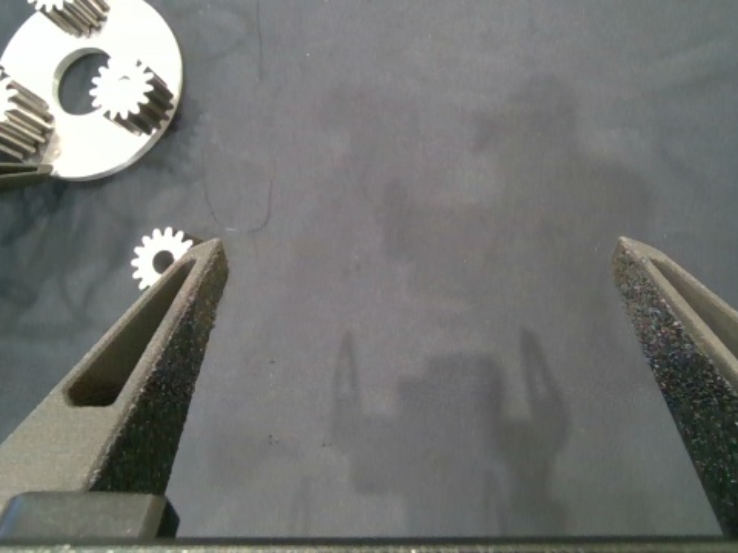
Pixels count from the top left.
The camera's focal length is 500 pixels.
The z-distance from the camera to the spot at pixel 33,183 is 32 cm.
Relative to the camera, the spot at pixel 176,83 sits at a depth of 34 cm.
The spot at pixel 109,304 and the spot at pixel 255,106 are 16 cm apart.
From the lens, the spot at pixel 254,298 is about 31 cm away.
From where the picture was taken, the spot at pixel 109,304 is about 33 cm away.
The depth of the spot at pixel 259,25 is 34 cm.
The distance between the camera and the spot at pixel 255,106 comes out to 33 cm.
The spot at pixel 43,154 sits 34 cm from the camera.
